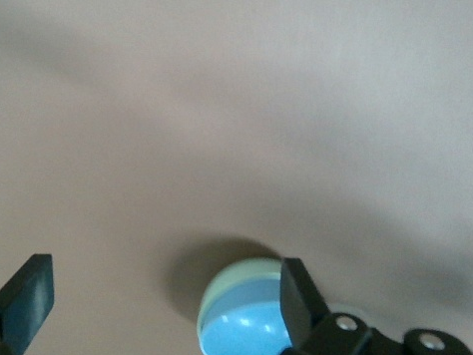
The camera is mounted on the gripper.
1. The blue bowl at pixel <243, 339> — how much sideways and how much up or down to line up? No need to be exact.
Shift 7 centimeters to the right and 19 centimeters down.
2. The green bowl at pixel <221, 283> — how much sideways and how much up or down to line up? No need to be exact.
Shift 4 centimeters to the right and 11 centimeters down.
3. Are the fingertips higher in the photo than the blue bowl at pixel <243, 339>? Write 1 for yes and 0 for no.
1.
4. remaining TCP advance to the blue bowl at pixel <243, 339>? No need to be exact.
24 centimeters.
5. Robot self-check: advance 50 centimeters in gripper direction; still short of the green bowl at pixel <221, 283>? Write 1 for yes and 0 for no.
0
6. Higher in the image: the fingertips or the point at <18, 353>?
In the image, the fingertips appear higher than the point at <18, 353>.
